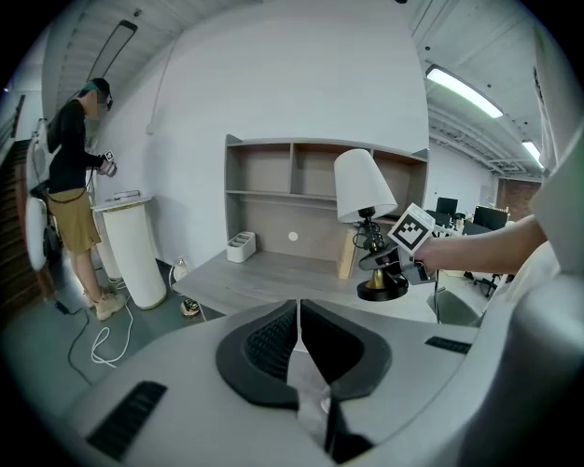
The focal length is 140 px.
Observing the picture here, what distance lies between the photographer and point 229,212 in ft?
2.208

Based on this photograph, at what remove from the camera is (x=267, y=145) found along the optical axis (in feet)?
1.832

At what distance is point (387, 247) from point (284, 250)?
0.578 meters

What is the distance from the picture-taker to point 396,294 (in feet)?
0.831

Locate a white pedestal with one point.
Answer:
(135, 250)

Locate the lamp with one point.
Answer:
[367, 188]

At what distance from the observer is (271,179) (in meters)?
0.682

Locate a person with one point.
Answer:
(74, 175)

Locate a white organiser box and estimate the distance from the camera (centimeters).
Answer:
[242,246], 66.3 centimeters

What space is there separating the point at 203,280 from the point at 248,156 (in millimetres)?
633

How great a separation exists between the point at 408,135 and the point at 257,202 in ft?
2.814

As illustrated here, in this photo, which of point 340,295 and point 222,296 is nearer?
point 222,296

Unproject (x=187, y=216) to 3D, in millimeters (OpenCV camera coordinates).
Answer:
(-752, -122, 885)

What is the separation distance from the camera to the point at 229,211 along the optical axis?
678 millimetres

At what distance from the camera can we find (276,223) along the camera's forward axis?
2.481 feet

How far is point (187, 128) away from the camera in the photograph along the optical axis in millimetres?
694

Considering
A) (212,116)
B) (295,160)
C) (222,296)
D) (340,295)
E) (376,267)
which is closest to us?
(376,267)

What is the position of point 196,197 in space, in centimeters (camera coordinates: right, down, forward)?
(-63.7, -24.3, 82.3)

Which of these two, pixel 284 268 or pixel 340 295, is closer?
pixel 340 295

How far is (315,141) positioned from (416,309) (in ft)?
2.520

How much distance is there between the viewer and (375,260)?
0.296 metres
